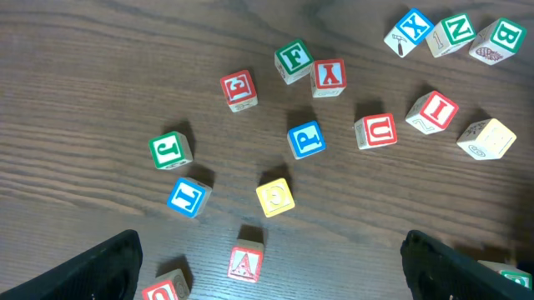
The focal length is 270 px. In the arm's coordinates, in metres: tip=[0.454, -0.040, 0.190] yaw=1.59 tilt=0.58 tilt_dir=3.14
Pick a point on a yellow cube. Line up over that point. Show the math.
Yellow cube: at (273, 192)
Where the gripper would land: (265, 206)
Error right in the image: about 0.008 m
Error up in the image: about 0.014 m
Image right, in the arm's axes = (cos(yaw), sin(yaw)) = (cos(1.59), sin(1.59)) = (-0.019, 1.000)
Image up, in the arm's axes = (-sin(yaw), cos(yaw)) = (-1.000, -0.019)
Move = error right * image right + error up * image up = 0.008 * (-0.019, 1.000) + 0.014 * (-1.000, -0.019) = (-0.014, 0.008) m
Goal = tip + move = (0.454, -0.040) + (-0.014, 0.008) = (0.440, -0.032) m
Distance to move = sqrt((-0.014)^2 + 0.008^2) = 0.016 m
Lined up already (within 0.02 m)? 0.016 < 0.02, so yes
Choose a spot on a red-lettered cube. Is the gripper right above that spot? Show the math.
Red-lettered cube: at (236, 82)
Where the gripper would land: (265, 206)
Error right in the image: about -0.030 m
Error up in the image: about 0.122 m
Image right, in the arm's axes = (cos(yaw), sin(yaw)) = (cos(1.59), sin(1.59)) = (-0.019, 1.000)
Image up, in the arm's axes = (-sin(yaw), cos(yaw)) = (-1.000, -0.019)
Move = error right * image right + error up * image up = -0.030 * (-0.019, 1.000) + 0.122 * (-1.000, -0.019) = (-0.121, -0.032) m
Goal = tip + move = (0.454, -0.040) + (-0.121, -0.032) = (0.333, -0.072) m
Distance to move = sqrt((-0.121)^2 + (-0.032)^2) = 0.125 m
Lined up (within 0.02 m)? 0.125 >= 0.02, so no
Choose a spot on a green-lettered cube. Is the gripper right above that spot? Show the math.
Green-lettered cube: at (169, 145)
Where the gripper would land: (265, 206)
Error right in the image: about -0.094 m
Error up in the image: about 0.058 m
Image right, in the arm's axes = (cos(yaw), sin(yaw)) = (cos(1.59), sin(1.59)) = (-0.019, 1.000)
Image up, in the arm's axes = (-sin(yaw), cos(yaw)) = (-1.000, -0.019)
Move = error right * image right + error up * image up = -0.094 * (-0.019, 1.000) + 0.058 * (-1.000, -0.019) = (-0.056, -0.095) m
Goal = tip + move = (0.454, -0.040) + (-0.056, -0.095) = (0.398, -0.135) m
Distance to move = sqrt((-0.056)^2 + (-0.095)^2) = 0.110 m
Lined up (within 0.02 m)? 0.110 >= 0.02, so no
